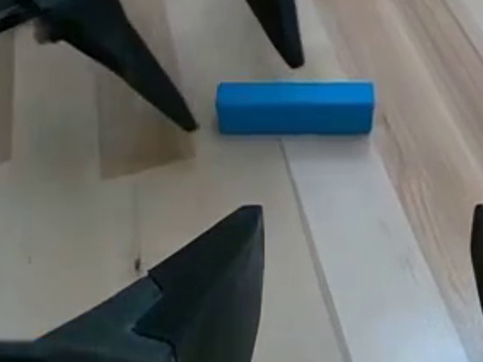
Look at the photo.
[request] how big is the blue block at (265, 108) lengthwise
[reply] 7.5 centimetres.
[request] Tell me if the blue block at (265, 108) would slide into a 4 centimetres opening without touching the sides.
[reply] Yep.
